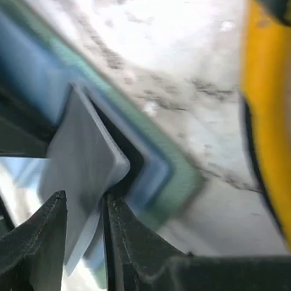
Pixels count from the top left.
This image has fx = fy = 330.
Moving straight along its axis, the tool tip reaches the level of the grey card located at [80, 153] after 0.025 m.
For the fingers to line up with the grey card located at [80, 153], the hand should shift 0.003 m to the left.
